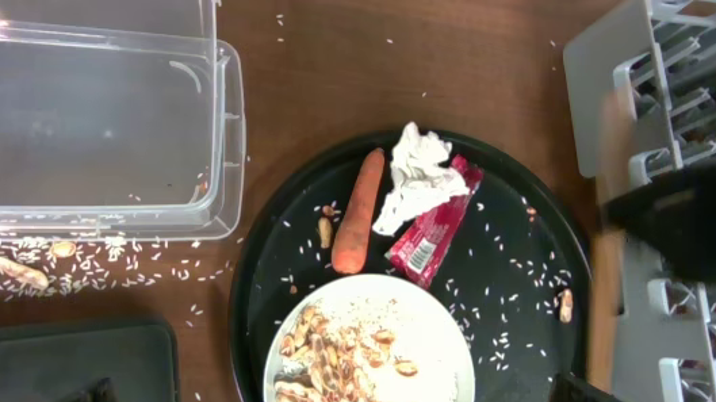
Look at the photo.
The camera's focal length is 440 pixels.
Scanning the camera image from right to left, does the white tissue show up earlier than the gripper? yes
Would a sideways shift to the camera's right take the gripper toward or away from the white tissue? toward
